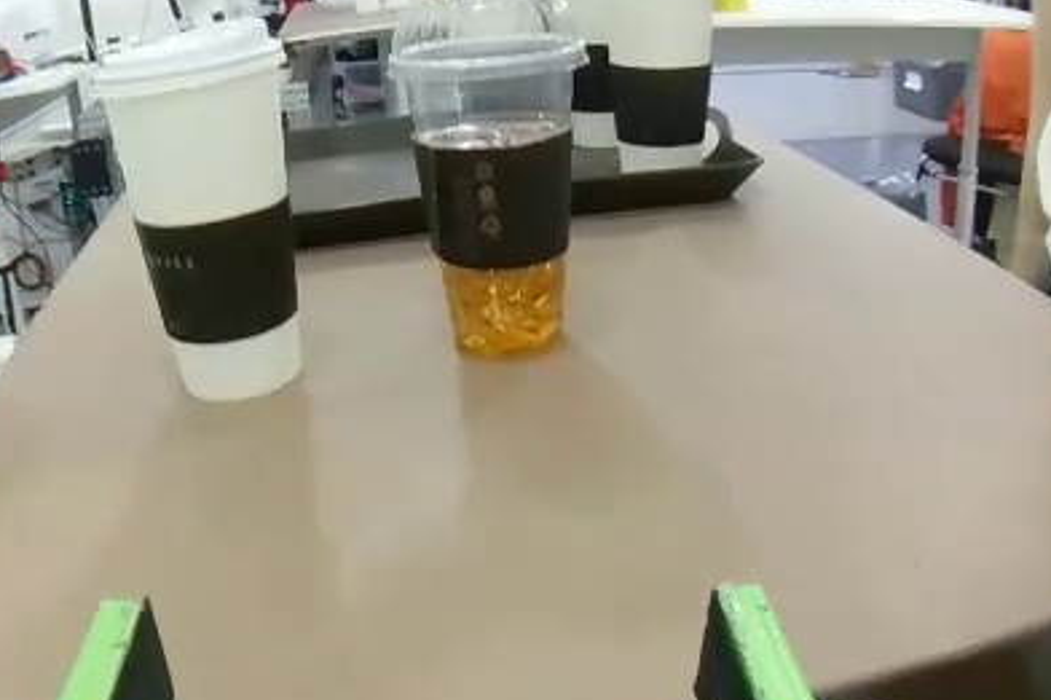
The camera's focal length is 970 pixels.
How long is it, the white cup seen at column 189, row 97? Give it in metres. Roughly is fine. My estimate is 0.17 m.
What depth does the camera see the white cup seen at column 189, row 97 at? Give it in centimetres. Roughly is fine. About 39 cm.
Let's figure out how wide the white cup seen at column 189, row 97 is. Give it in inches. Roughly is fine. Roughly 3 in.
